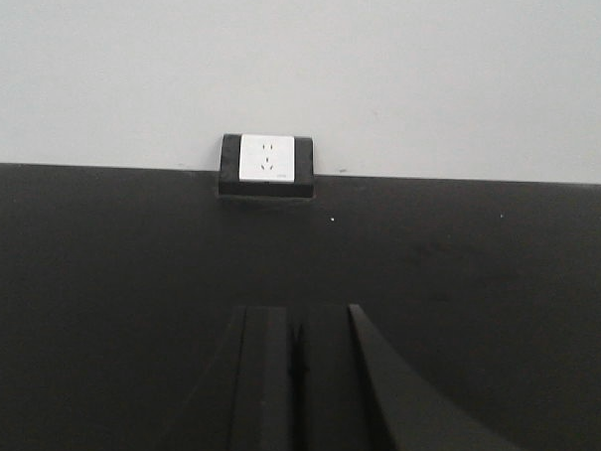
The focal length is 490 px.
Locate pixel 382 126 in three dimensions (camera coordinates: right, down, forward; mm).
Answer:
(136, -163, 808)

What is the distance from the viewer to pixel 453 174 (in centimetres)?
85.8

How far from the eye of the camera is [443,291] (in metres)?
0.586

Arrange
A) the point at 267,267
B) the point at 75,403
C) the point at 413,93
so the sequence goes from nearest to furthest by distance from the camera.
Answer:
the point at 75,403 < the point at 267,267 < the point at 413,93

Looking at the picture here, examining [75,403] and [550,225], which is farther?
[550,225]

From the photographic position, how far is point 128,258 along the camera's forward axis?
1.972 ft

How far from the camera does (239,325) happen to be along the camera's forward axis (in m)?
0.109

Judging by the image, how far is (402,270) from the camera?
616 millimetres

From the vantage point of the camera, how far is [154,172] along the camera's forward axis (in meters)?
0.817

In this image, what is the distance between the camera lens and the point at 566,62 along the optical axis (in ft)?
2.511

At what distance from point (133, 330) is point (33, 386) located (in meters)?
0.098

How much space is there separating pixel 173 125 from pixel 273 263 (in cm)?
32.6

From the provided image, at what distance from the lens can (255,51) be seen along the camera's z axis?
0.736 m

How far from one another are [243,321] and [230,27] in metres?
0.688

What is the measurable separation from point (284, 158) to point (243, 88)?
126 millimetres

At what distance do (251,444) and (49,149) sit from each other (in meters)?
0.848

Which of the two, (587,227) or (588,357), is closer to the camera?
(588,357)

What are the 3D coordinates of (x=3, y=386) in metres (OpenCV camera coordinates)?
(-0.257, 0.140, 0.429)

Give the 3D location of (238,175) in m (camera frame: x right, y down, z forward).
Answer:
(-0.095, -0.077, 0.754)

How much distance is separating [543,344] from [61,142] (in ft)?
2.447

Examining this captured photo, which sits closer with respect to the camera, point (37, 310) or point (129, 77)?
point (37, 310)

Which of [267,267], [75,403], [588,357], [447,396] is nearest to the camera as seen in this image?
[75,403]

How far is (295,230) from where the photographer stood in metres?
0.680
